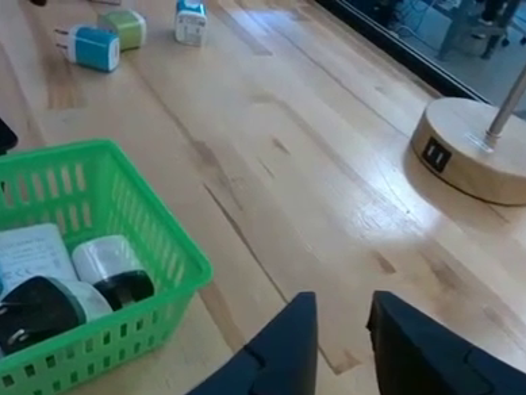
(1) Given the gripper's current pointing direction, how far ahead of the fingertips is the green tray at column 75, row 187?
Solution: The green tray at column 75, row 187 is 13.8 centimeters ahead.
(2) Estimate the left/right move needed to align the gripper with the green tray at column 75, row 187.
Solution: Roughly 14.0 centimeters left.
